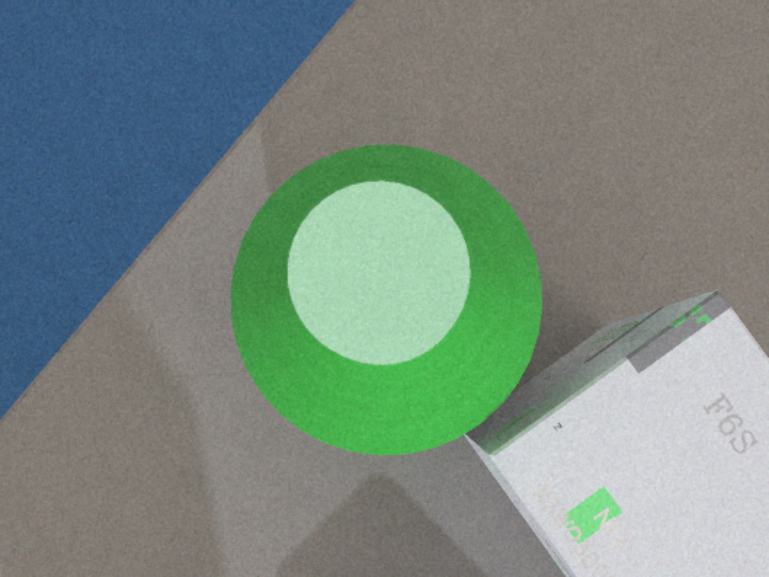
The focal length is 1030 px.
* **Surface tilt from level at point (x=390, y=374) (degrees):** 59
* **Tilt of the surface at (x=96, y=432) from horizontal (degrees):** 0
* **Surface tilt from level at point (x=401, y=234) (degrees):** 0
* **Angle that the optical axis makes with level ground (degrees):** 84
